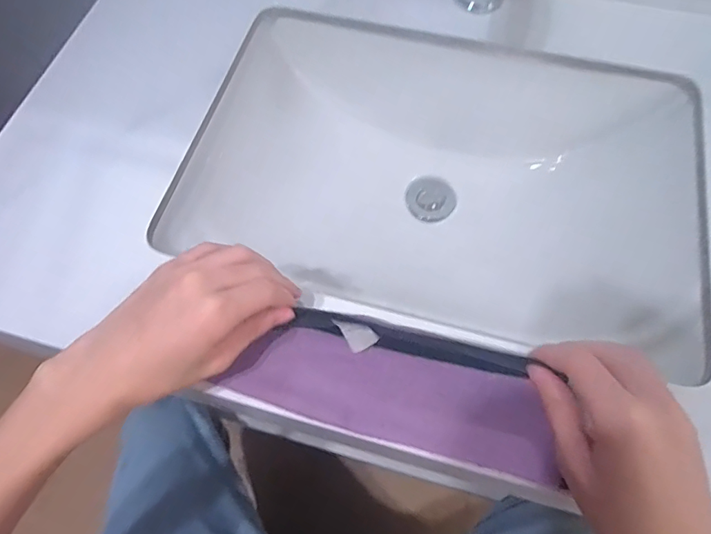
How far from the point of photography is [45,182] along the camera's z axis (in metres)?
0.390

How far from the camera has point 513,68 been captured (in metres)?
0.518

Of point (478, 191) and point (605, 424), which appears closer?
point (605, 424)

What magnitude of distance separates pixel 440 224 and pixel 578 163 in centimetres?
16.4

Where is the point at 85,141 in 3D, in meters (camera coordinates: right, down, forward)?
(-0.239, -0.111, 0.406)

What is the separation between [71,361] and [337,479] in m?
1.009

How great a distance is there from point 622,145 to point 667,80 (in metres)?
0.069

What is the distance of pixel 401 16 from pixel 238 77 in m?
0.189

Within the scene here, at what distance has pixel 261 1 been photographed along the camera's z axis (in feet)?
1.579

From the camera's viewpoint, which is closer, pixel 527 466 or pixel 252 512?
pixel 527 466

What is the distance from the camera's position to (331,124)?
53.0cm

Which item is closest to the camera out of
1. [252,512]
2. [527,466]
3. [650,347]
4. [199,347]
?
[199,347]

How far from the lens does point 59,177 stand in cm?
39.3

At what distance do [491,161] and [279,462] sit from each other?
96.2cm

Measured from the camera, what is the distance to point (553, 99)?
1.694ft

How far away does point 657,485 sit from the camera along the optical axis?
224 mm

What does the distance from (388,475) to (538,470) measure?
881 mm

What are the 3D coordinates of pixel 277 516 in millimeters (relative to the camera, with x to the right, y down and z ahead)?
(-195, 616, 1147)

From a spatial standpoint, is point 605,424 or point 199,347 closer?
point 605,424

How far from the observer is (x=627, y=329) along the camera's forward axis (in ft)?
1.340

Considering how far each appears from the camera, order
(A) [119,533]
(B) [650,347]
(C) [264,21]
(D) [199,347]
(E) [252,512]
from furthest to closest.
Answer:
(E) [252,512]
(A) [119,533]
(C) [264,21]
(B) [650,347]
(D) [199,347]

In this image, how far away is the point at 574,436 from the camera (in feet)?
0.869

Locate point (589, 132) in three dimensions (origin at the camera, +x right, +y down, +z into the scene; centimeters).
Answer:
(25.4, -14.7, 50.7)
